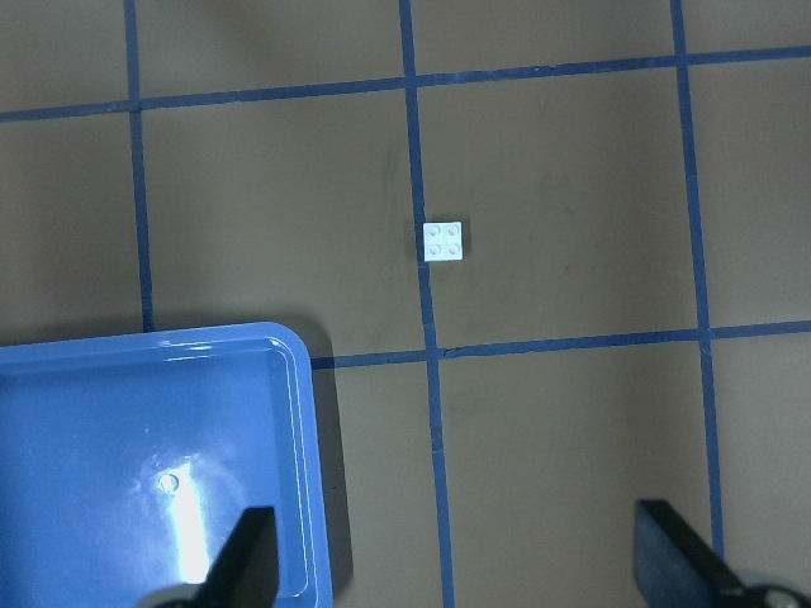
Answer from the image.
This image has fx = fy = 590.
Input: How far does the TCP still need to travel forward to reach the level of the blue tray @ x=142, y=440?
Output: 342 mm.
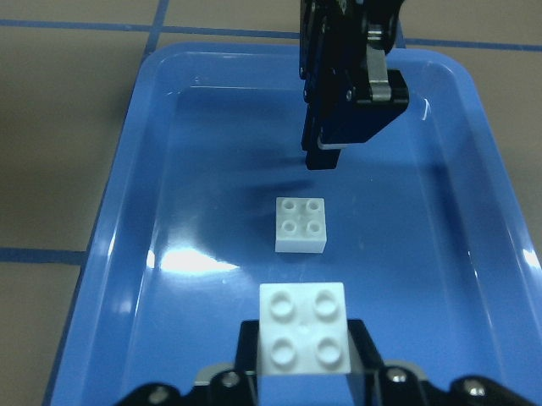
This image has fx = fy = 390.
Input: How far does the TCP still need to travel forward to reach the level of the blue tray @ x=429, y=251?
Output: 107 mm.
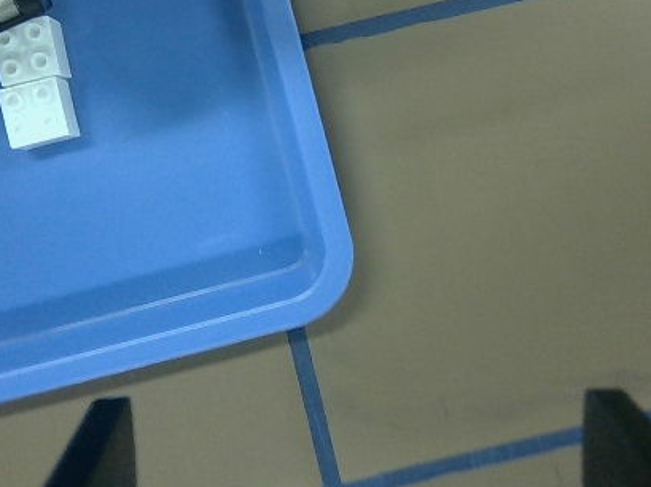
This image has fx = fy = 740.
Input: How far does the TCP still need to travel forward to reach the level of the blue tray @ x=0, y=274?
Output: 241 mm.
